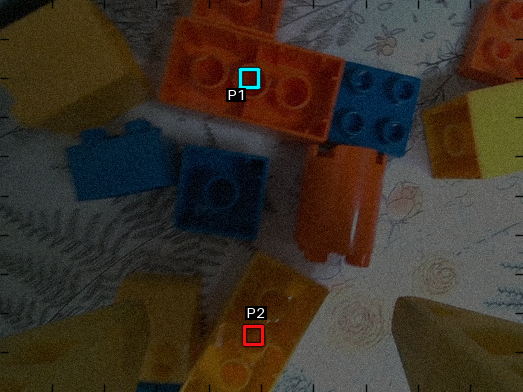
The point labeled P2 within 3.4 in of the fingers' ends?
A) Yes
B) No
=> A) Yes
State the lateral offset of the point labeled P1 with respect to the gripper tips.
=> 0.3 in to the left
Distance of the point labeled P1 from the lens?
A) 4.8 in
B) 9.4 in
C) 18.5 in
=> A) 4.8 in
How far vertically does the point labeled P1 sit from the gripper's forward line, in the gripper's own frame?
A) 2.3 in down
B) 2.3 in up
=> B) 2.3 in up
